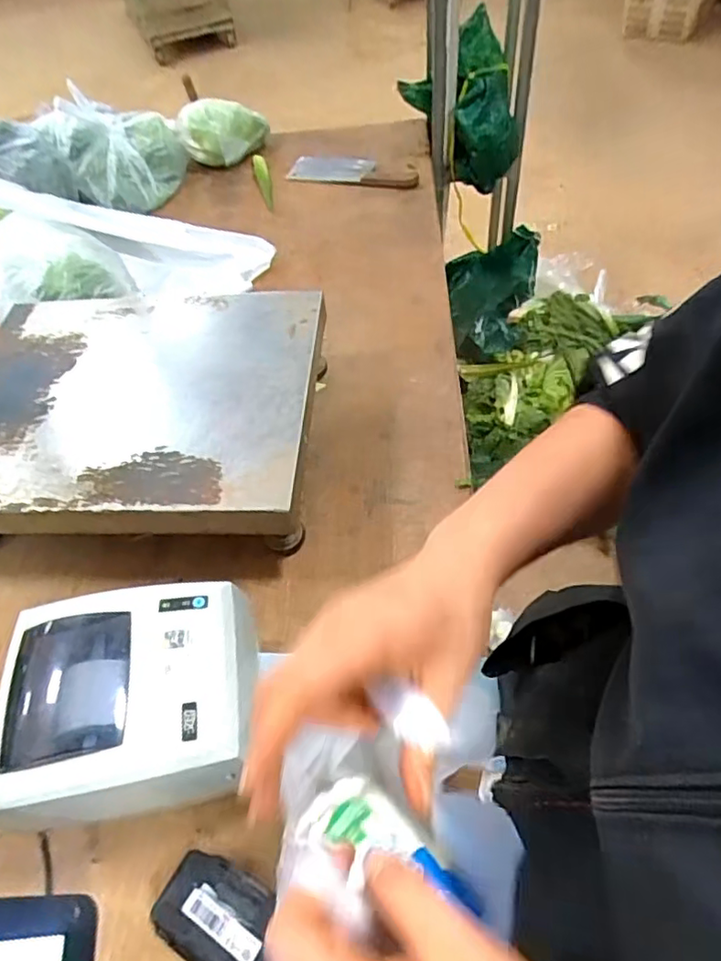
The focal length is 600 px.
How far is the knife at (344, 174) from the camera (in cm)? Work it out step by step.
Opposite edges: (291, 166), (419, 177)
Real size across the line of sight ≈ 27.9 cm
Size in the image = √((419 − 291)² + (177 − 166)²) = 128 px
Distance from the camera = focal length × real size / size in the image = 600 × 27.9 / 128 = 130.8 cm
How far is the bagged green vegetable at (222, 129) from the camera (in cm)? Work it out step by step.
Opposite edges: (176, 128), (270, 129)
Real size across the line of sight ≈ 20.7 cm
Size in the image = √((270 − 176)² + (129 − 128)²) = 94 px
Distance from the camera = focal length × real size / size in the image = 600 × 20.7 / 94 = 132.1 cm
